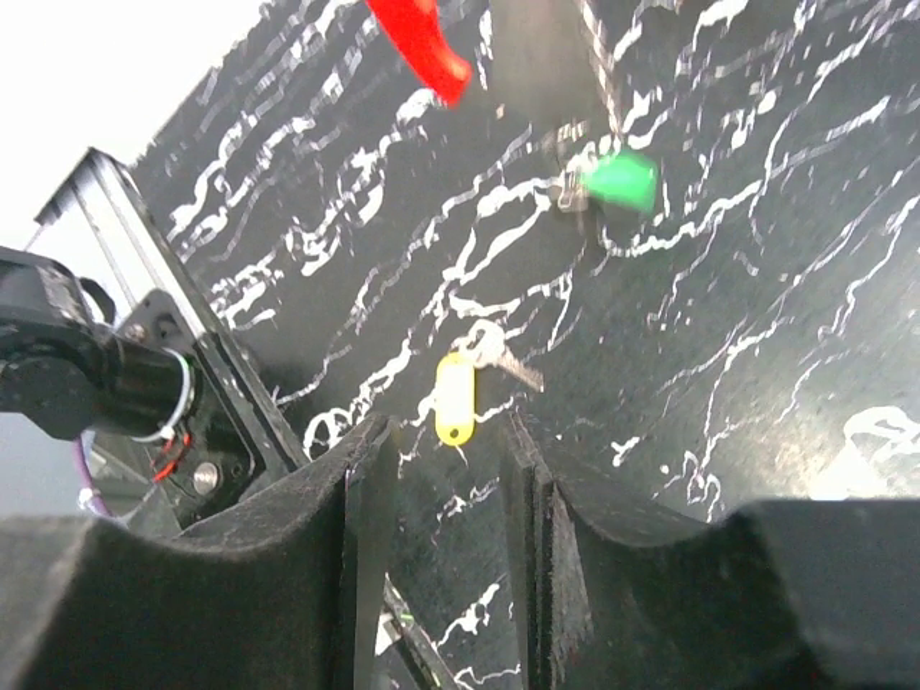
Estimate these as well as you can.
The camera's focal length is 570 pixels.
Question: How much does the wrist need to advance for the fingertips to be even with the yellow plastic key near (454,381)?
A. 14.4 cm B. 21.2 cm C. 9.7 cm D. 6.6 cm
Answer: C

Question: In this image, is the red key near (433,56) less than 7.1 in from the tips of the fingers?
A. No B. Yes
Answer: B

